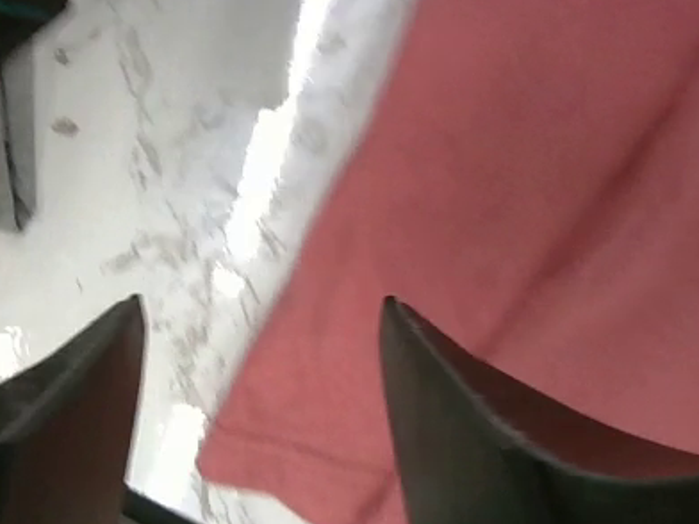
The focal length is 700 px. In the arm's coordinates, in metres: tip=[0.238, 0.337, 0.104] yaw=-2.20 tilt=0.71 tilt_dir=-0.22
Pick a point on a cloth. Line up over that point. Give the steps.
Cloth: pixel (591, 179)
Where the gripper would land: (350, 226)
Error right in the image: about 0.072 m
Error up in the image: about 0.019 m
Image right, in the arm's axes = (cos(yaw), sin(yaw)) = (cos(-2.20), sin(-2.20)) = (-0.589, -0.808)
Image up, in the arm's axes = (-sin(yaw), cos(yaw)) = (0.808, -0.589)
Move = error right * image right + error up * image up = 0.072 * (-0.589, -0.808) + 0.019 * (0.808, -0.589) = (-0.027, -0.069) m
New position = tip + move = (0.238, 0.337) + (-0.027, -0.069) = (0.211, 0.268) m
Distance to move = sqrt((-0.027)^2 + (-0.069)^2) = 0.074 m
Lined up to begin with (within 0.02 m)? 0.074 >= 0.02, so no
